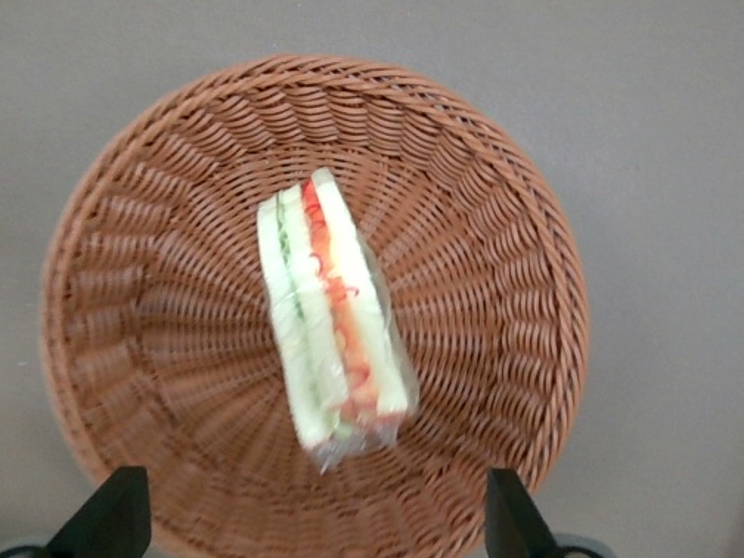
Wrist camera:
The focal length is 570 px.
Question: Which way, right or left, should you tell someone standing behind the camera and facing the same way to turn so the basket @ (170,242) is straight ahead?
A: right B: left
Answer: B: left

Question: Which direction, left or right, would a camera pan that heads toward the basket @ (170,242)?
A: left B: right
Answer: A: left

